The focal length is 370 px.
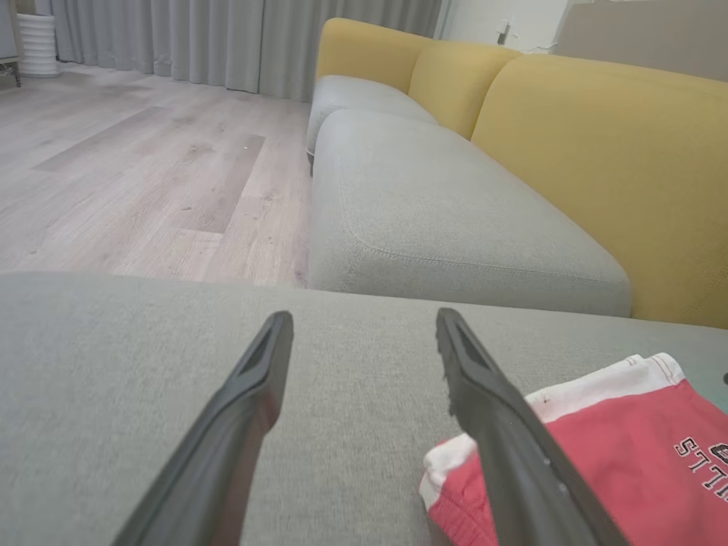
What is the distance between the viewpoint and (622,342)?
39.5 centimetres

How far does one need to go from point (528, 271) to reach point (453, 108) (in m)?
1.322

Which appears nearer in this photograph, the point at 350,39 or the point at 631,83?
the point at 631,83

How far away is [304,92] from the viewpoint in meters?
3.363

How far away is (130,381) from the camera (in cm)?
23.7

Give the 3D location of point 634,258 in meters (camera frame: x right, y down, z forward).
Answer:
(0.525, -0.029, 0.712)

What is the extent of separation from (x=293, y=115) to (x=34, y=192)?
78.11 inches

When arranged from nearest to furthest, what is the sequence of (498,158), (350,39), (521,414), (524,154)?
(521,414), (524,154), (498,158), (350,39)

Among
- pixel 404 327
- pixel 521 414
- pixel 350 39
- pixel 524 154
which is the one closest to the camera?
pixel 521 414

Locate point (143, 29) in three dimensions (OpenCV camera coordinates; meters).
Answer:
(-1.772, -1.967, 2.965)

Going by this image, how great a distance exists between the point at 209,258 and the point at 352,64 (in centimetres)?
202.9

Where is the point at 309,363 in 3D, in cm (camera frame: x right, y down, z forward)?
(-4.2, 6.9, 27.9)

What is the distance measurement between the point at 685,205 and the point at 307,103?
323.0 cm

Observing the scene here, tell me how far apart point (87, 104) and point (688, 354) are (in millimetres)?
2731

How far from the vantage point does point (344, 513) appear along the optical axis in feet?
0.620

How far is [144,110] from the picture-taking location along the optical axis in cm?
216.5

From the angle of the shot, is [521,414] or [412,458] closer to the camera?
[521,414]

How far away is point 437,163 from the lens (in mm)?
905

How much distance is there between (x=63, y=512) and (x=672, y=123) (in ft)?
3.238

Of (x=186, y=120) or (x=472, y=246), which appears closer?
(x=472, y=246)

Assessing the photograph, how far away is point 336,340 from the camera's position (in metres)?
0.309

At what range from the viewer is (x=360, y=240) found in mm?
582

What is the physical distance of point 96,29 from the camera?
114.95 inches
